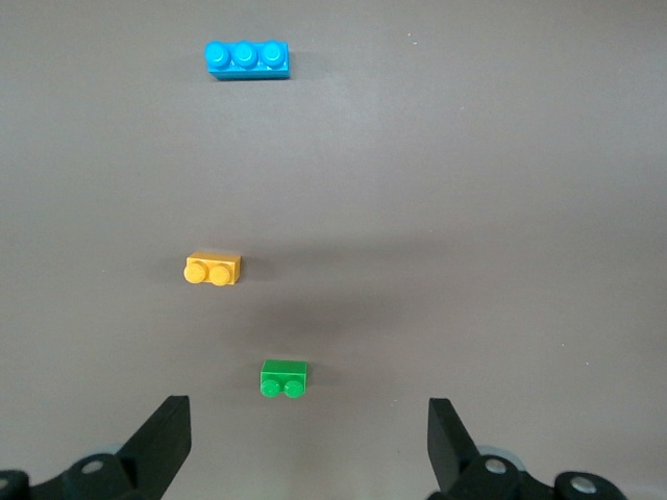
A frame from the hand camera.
Operator: Would the surface at column 488, row 408 be farther from the viewpoint than the surface at column 104, row 171?
Robot: Yes
Operator: Guess how far the yellow block at column 215, row 269 is from the lens.
Robot: Approx. 20.3 in
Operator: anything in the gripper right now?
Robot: No, the gripper is open and isn't holding or touching anything.
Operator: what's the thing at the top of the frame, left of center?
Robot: a blue toy building brick
Operator: Find the distance between the surface at column 136, row 170 and the camera.
Robot: Approx. 20.8 in
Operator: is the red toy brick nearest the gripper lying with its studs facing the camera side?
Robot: The toy brick nearest the gripper is green, not red, and its studs do face the camera side.
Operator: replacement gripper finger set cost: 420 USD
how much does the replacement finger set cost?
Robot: 420 USD
Operator: How far from the camera would you say the surface at column 321, row 194 is?
Robot: Approx. 21.5 in
